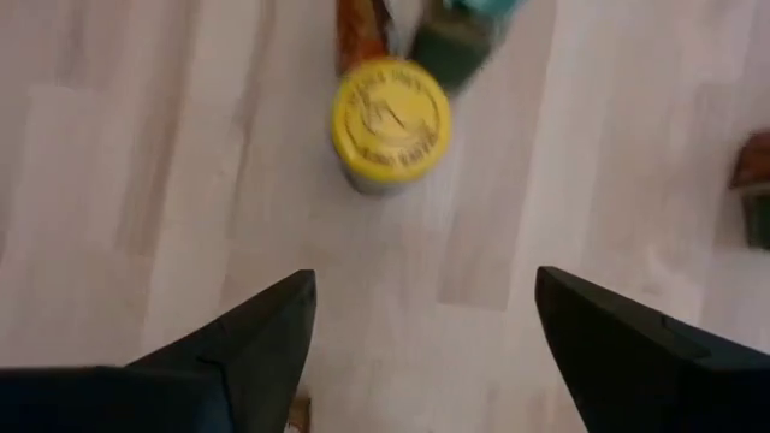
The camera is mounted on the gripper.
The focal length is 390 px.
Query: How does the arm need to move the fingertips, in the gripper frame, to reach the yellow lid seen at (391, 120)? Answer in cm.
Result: 0.9 cm left, 3.7 cm up and 6.1 cm forward
